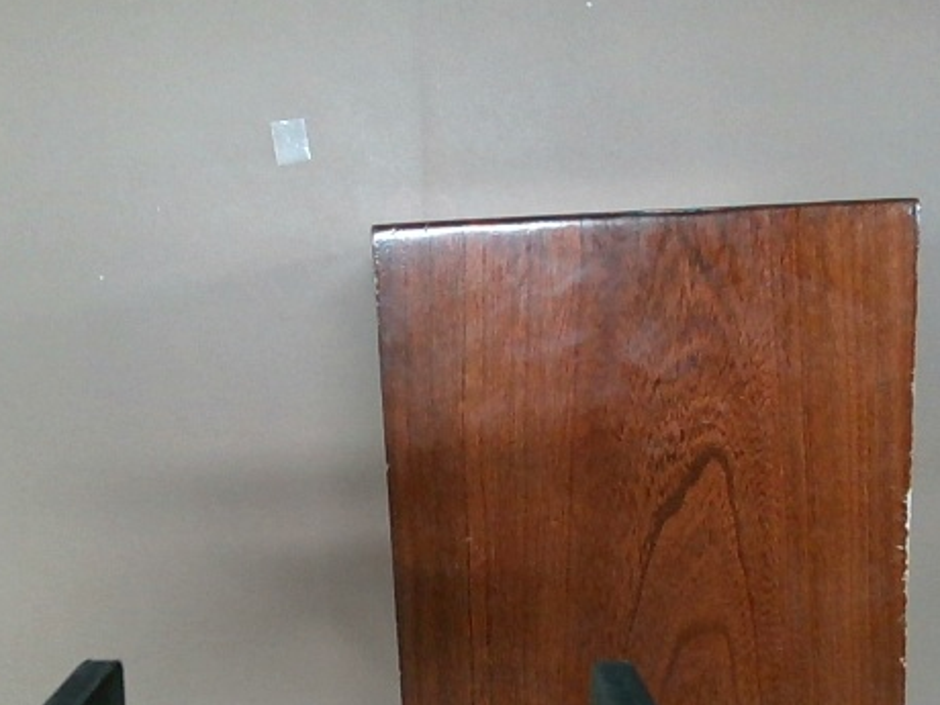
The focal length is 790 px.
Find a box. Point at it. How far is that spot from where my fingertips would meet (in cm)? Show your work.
Where the fingertips would meet: pixel (359, 688), depth ≈ 16.4 cm
Box: pixel (648, 503), depth ≈ 38.1 cm
Ahead = object depth − fingertip depth = 38.1 − 16.4 = 21.7 cm
Right of the fingertips ≈ 12.6 cm
Down from the fingertips ≈ -0.7 cm
Total distance = √(ahead² + right² + down²) = √(21.7² + 12.6² + (-0.7)²) = 25.1 cm
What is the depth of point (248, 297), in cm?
57.0
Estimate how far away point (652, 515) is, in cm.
38.2
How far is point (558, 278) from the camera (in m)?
0.366
